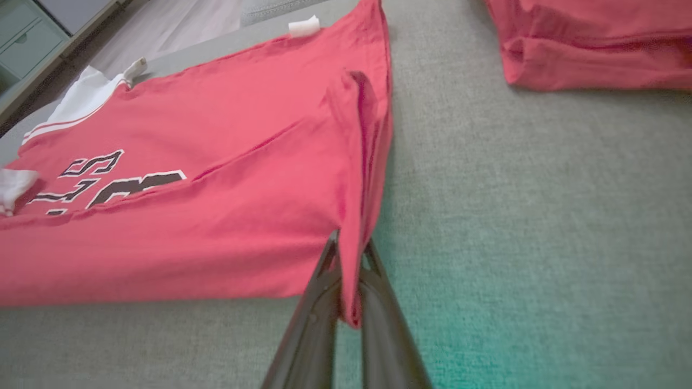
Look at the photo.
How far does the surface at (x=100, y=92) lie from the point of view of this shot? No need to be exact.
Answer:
30 centimetres
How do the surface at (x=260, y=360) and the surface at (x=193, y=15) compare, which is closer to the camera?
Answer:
The surface at (x=260, y=360)
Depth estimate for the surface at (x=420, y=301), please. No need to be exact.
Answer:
11 centimetres
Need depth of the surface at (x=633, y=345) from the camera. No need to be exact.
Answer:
9 centimetres
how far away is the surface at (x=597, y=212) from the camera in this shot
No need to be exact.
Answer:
11 centimetres
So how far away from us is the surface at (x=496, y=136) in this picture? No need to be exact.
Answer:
14 centimetres
